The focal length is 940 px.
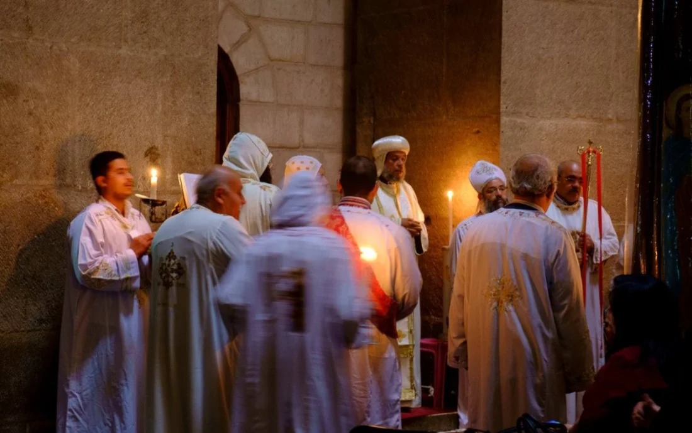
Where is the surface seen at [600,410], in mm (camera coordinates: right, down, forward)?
(921, 701, 3416)

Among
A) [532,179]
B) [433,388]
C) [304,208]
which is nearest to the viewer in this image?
[304,208]

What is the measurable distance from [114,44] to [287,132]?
286 centimetres

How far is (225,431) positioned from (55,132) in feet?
8.34

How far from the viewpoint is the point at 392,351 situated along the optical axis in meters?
5.24

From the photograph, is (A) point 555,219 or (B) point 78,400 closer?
(B) point 78,400

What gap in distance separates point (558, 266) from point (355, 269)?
1.44 meters

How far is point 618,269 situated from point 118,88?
15.1 ft

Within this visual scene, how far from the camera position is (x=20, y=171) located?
248 inches

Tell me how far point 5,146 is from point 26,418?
1.84 m

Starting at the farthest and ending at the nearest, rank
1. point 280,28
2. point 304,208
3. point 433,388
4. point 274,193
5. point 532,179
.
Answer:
point 280,28 > point 433,388 > point 274,193 > point 532,179 > point 304,208

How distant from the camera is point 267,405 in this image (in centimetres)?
406

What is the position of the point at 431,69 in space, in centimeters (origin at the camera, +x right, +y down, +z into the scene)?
(80, -137, 878)

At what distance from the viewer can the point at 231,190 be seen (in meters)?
5.07

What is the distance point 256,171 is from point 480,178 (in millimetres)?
1997

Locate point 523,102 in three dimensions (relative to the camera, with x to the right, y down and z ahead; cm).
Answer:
(154, -98, 816)

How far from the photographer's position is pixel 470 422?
17.6 feet

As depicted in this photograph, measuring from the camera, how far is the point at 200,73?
273 inches

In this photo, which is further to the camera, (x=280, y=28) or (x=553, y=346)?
(x=280, y=28)

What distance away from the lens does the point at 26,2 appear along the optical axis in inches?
249

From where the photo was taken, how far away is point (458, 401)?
7387 mm

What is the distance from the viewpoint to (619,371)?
11.3ft

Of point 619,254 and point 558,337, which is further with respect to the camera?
point 619,254
